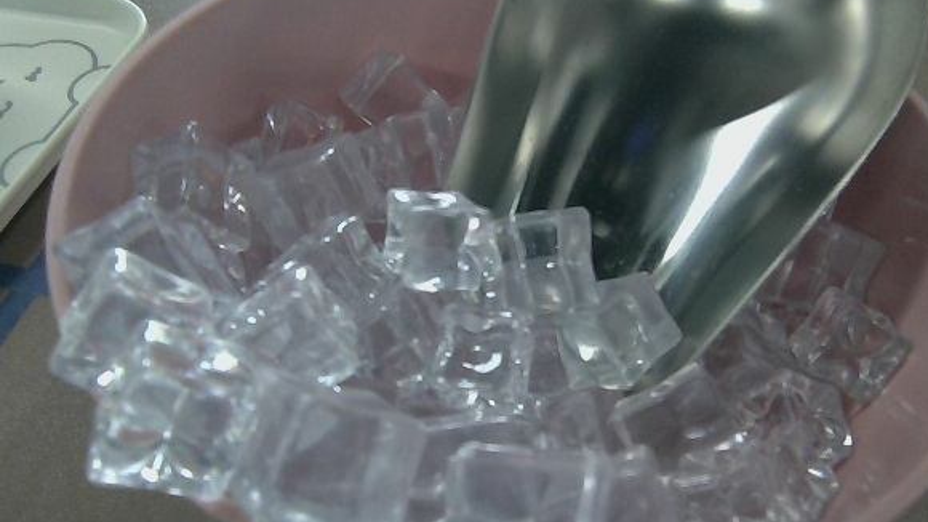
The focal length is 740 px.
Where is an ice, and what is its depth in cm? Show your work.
Pixel: (176, 417)
Edges: (160, 489), (192, 329)
Apparent span = sqrt((192 - 160)**2 + (489 - 329)**2) = 163 px
Physical span ~ 2.5 cm
Distance from the camera = focal length * physical span / apparent span = 740 * 2.5 / 163 = 11.3 cm
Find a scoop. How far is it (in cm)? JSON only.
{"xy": [642, 116], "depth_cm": 18.8}
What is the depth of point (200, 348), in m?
0.114
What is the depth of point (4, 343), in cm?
23.6
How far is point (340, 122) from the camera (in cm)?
23.2
